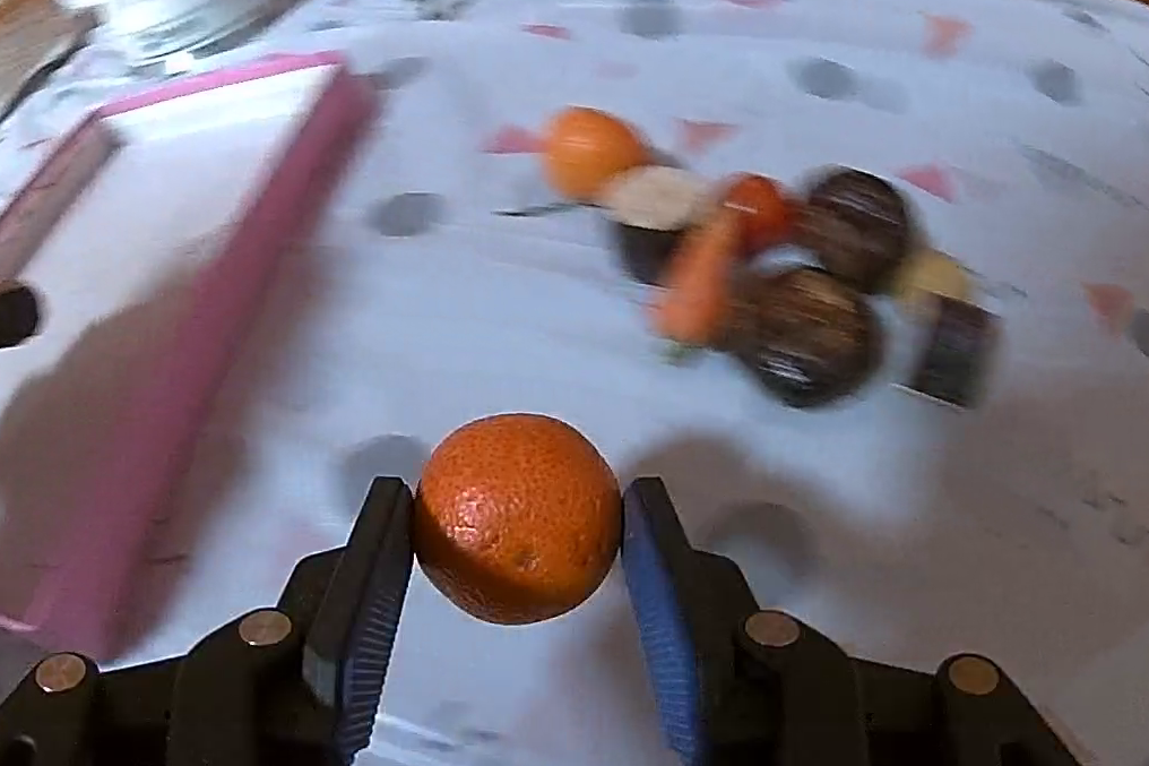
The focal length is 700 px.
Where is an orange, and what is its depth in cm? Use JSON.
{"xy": [517, 518], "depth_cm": 10.7}
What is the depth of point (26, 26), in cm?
53.2
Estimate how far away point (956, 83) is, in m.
0.294
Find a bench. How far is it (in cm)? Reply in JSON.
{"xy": [1040, 539], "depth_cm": 14.5}
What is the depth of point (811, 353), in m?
0.181
